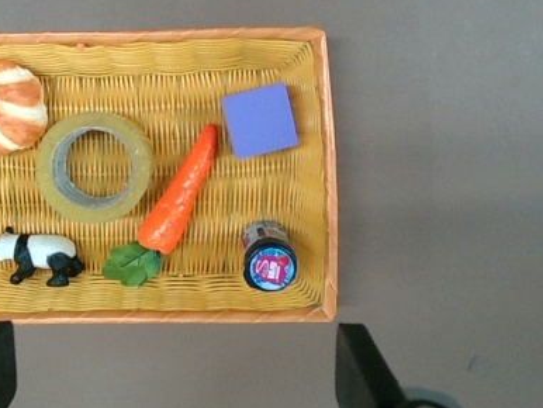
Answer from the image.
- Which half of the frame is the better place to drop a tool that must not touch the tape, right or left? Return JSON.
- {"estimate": "right"}
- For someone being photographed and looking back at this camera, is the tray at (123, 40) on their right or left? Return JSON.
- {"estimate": "right"}
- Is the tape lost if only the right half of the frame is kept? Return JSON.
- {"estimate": "yes"}
